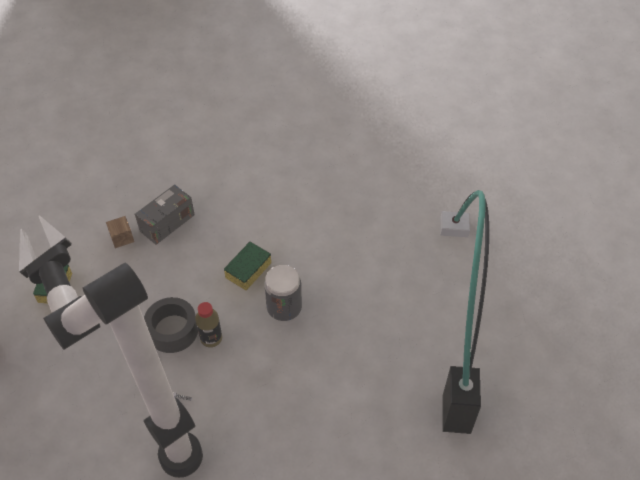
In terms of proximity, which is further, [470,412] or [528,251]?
[528,251]

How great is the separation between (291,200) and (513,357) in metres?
0.640

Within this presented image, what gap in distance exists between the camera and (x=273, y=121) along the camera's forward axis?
6.962ft

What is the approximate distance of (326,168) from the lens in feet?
6.638

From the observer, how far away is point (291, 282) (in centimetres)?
168.2

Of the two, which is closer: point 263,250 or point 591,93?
point 263,250

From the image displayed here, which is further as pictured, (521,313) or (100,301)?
(521,313)

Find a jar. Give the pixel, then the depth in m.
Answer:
[283,293], 1.669 m

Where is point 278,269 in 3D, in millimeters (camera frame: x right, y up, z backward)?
(-87, -62, -1702)

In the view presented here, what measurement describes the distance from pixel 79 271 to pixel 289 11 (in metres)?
1.038

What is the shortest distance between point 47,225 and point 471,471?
36.46 inches

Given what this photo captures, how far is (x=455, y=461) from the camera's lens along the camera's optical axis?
1.568m

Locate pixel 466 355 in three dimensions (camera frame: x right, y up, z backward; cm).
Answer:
(26.6, -21.0, -147.1)

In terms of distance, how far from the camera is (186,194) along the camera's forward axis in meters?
1.884

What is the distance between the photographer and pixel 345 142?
2.077m

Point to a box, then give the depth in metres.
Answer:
[165,214], 1.848 metres

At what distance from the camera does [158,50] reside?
2291 mm

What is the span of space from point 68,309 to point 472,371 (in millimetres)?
748

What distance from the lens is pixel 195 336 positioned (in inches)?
67.97
